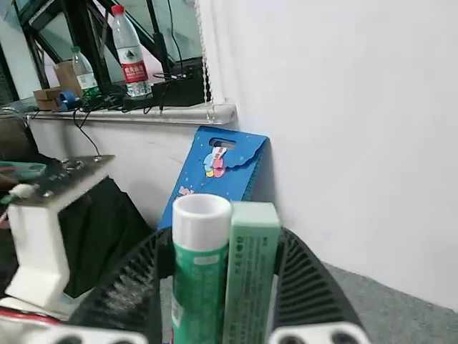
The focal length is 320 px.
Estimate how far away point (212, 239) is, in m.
0.111
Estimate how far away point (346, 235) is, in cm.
50.2
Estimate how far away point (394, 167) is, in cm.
41.4
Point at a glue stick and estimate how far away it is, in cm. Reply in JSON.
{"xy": [200, 279], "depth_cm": 11.5}
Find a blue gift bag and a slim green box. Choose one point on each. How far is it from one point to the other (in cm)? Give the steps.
Blue gift bag: at (215, 173), depth ≈ 59.7 cm
Slim green box: at (250, 273), depth ≈ 11.7 cm
Offset in the image plane ≈ 5.7 cm
Depth offset = 59.7 - 11.7 = 48.0 cm
Distance = √(offset in the image plane² + depth offset²) = √(5.7² + 48.0²) = 48.3 cm
